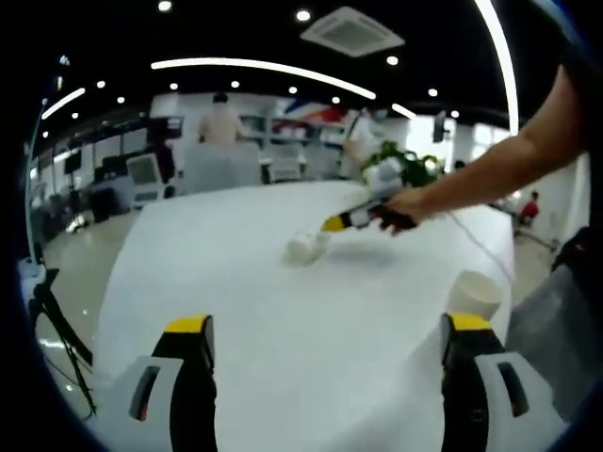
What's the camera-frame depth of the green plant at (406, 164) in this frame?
73.9cm.
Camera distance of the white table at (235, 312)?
26.6cm.
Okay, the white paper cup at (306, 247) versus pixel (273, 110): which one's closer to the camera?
The white paper cup at (306, 247).
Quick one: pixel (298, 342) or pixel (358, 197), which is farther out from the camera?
Pixel (358, 197).
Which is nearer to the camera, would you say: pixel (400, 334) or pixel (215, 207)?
Pixel (400, 334).
